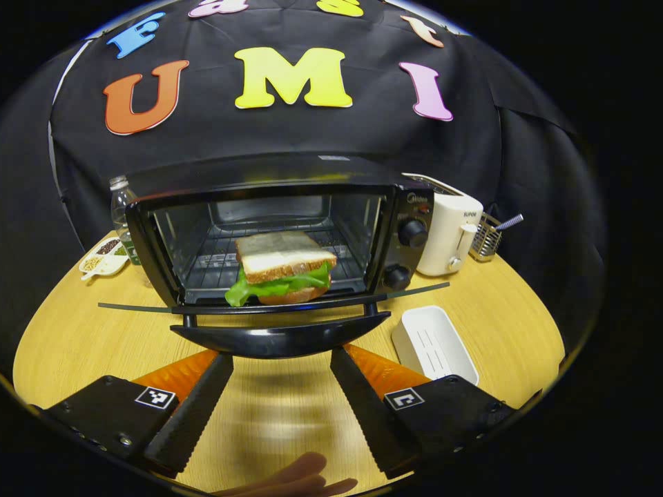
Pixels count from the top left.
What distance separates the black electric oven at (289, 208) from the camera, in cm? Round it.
~40 centimetres

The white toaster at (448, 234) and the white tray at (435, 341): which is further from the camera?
the white toaster

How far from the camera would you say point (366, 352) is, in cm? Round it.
~13 centimetres

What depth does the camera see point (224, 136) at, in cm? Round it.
~46 centimetres

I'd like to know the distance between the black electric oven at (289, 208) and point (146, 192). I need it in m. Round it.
~0.27 metres

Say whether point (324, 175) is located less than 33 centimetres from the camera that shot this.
yes

